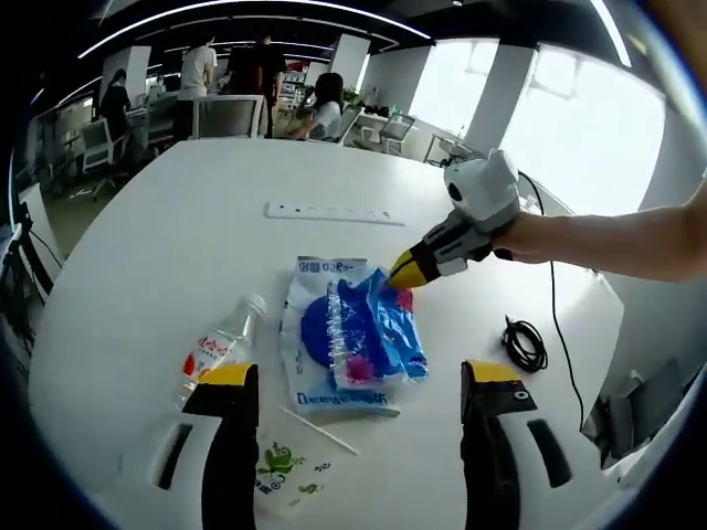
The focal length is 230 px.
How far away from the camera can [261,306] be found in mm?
221

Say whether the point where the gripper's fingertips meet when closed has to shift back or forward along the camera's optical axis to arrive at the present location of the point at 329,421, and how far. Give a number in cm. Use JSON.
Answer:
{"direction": "forward", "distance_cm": 6.2}

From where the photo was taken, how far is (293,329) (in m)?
0.242

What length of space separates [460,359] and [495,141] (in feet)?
9.590

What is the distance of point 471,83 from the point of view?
236.7cm

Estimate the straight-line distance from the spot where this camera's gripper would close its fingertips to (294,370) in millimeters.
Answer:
114

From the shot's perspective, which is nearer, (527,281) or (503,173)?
(503,173)

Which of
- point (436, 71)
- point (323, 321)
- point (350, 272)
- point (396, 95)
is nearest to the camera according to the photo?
point (323, 321)

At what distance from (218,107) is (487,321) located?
1.630 m

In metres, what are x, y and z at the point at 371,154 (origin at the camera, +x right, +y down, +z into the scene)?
(0.050, -0.470, 0.929)

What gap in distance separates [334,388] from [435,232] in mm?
219

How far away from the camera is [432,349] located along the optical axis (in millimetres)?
280

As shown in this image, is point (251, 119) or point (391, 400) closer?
point (391, 400)

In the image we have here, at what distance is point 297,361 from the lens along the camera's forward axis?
0.704 feet

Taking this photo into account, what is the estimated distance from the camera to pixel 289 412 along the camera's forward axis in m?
0.182

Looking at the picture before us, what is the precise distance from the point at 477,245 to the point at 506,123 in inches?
113.67

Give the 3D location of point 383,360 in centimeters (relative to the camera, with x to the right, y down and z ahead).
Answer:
(2.3, 9.3, 20.8)

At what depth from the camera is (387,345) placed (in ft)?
0.723

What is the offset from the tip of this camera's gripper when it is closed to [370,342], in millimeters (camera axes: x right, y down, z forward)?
(13, 29, 100)

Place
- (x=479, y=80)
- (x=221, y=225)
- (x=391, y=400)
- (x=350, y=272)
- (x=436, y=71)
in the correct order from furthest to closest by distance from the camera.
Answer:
1. (x=436, y=71)
2. (x=479, y=80)
3. (x=221, y=225)
4. (x=350, y=272)
5. (x=391, y=400)

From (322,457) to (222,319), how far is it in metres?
0.184

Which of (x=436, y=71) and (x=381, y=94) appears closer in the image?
(x=436, y=71)

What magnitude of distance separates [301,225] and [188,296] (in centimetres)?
23.1

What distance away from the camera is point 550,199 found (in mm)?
1688

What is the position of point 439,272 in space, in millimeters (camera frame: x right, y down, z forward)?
(91, 10, 260)

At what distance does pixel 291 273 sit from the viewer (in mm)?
317

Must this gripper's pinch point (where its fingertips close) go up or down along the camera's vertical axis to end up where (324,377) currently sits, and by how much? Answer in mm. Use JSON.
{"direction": "down", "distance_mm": 63}
